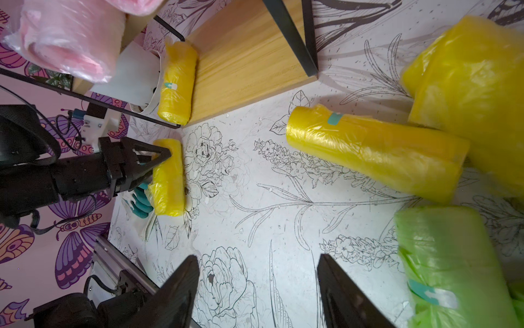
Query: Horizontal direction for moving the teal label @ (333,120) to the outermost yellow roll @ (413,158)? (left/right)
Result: right
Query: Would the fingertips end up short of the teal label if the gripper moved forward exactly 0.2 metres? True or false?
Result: false
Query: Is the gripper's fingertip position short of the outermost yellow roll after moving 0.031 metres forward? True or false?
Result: true
